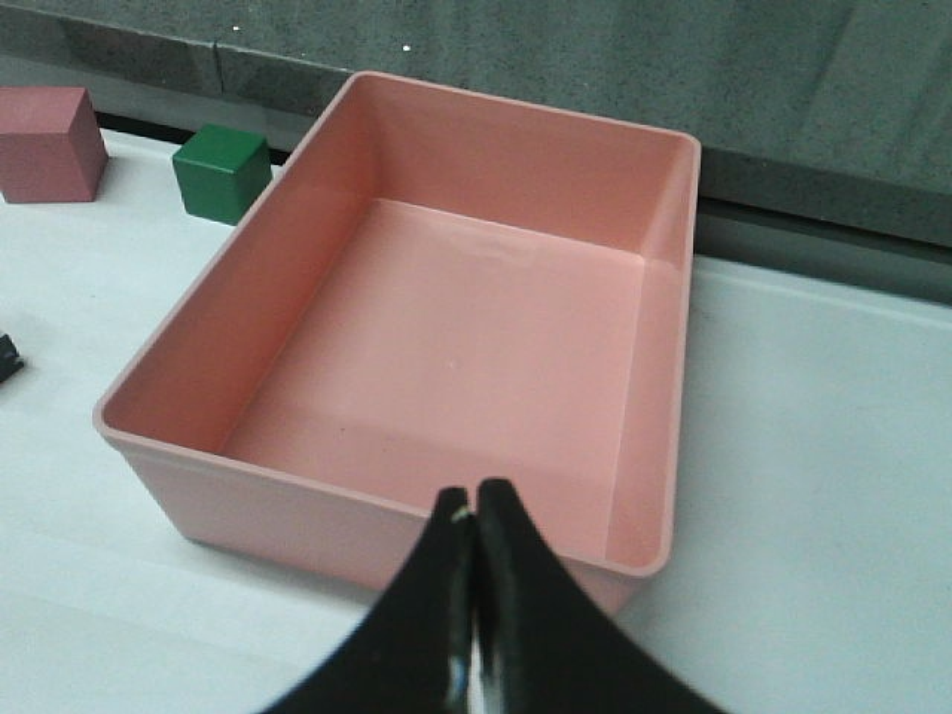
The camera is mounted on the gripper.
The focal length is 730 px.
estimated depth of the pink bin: 0.49 m.
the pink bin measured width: 0.24 m.
